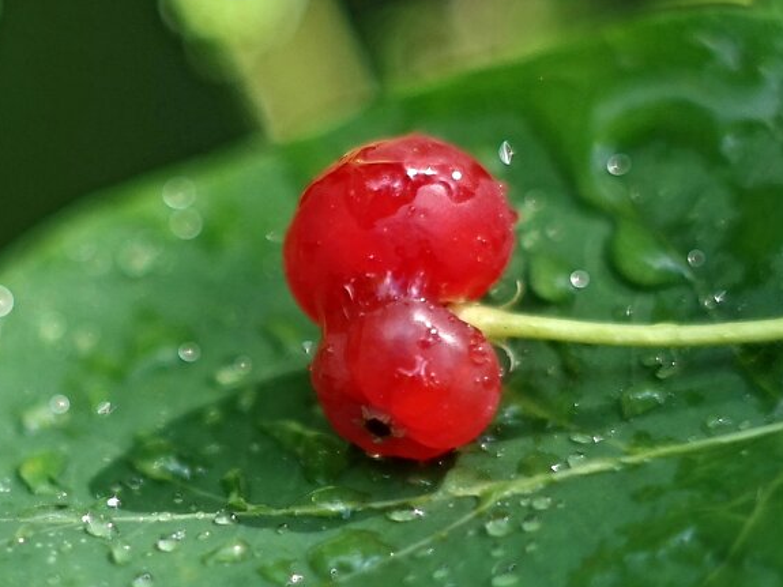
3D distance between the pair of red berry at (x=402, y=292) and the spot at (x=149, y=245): 1.3 cm
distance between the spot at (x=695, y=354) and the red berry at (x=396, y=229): 1.1 cm
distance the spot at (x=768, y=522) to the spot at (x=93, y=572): 2.1 cm
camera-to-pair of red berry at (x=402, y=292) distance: 7.1 cm
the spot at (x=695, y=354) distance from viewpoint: 7.4 cm
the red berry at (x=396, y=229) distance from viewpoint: 7.1 cm
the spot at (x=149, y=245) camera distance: 8.0 cm
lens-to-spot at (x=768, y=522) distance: 6.9 cm
